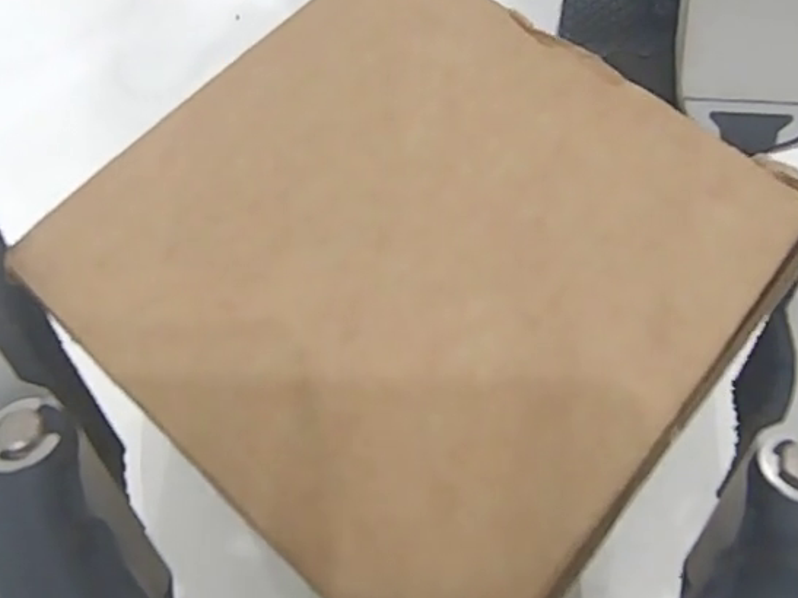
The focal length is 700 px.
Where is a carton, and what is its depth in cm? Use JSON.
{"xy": [423, 330], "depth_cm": 8.9}
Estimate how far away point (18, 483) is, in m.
0.070
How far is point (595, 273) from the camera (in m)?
0.092
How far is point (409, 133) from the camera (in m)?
0.102
